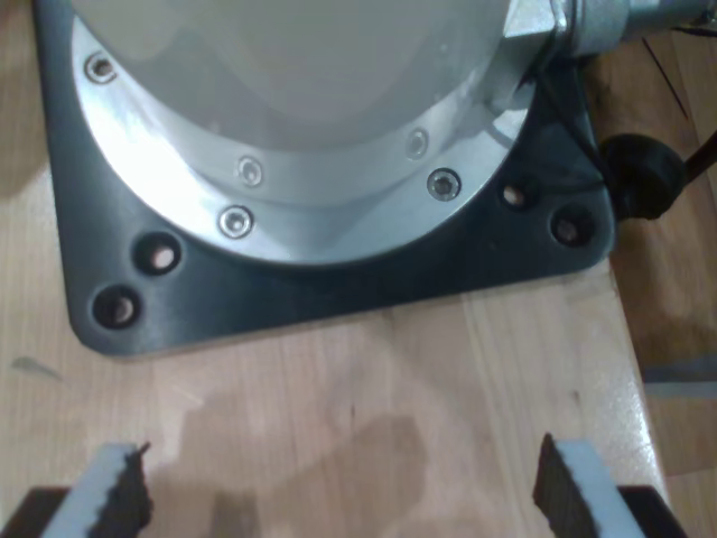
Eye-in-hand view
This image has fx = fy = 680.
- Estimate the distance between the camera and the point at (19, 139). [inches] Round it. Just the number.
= 8
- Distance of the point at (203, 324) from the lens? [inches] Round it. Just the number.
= 7
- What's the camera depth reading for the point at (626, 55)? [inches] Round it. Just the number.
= 40
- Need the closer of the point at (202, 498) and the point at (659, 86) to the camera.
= point at (202, 498)
